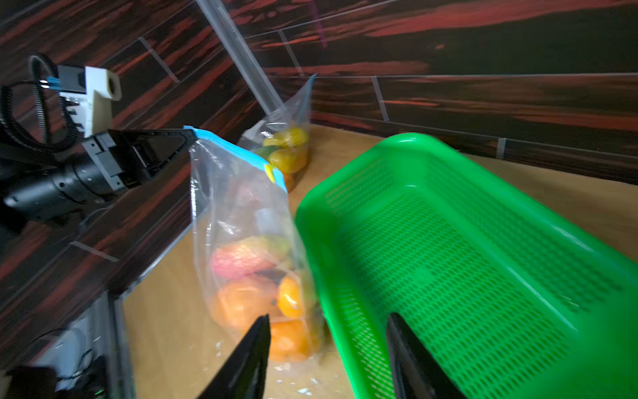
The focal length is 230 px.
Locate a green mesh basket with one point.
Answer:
[449,243]

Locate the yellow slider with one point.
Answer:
(270,171)

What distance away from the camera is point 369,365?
246 mm

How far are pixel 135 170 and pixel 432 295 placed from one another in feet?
1.371

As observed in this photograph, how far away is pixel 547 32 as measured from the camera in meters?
0.250

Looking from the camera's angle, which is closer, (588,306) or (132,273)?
(588,306)

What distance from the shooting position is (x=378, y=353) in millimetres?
286

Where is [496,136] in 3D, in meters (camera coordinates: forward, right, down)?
(0.381, 0.305, -0.101)

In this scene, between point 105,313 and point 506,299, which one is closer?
point 506,299

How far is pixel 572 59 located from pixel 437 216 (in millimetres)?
234

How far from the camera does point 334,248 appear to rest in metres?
0.414

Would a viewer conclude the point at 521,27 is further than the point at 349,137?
No

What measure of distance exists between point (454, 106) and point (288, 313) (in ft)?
1.332

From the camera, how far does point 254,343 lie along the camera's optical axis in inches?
3.27

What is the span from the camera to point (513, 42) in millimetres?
277

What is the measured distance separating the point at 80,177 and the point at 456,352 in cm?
47.9

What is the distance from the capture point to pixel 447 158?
0.332 m

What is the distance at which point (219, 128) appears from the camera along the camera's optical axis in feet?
2.409

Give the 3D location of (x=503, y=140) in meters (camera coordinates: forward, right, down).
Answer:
(0.377, 0.312, -0.094)
